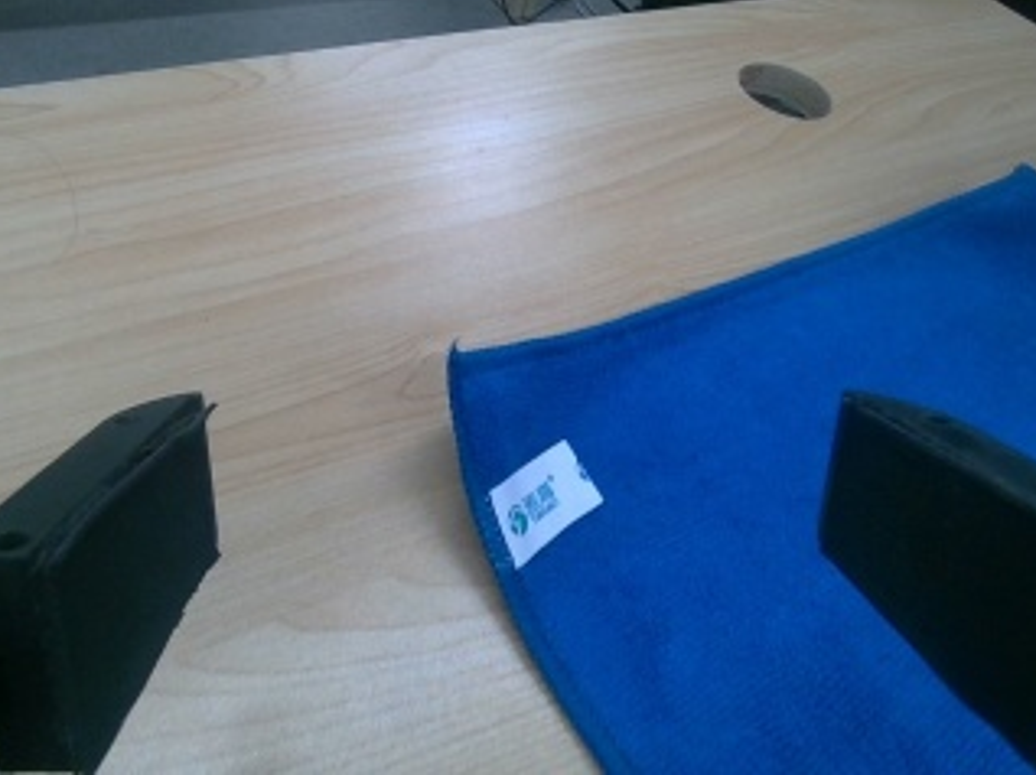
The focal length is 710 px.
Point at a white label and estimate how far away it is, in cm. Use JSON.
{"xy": [548, 503], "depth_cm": 19.2}
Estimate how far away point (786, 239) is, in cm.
28.7
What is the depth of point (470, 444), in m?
0.184
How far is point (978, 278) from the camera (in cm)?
28.5
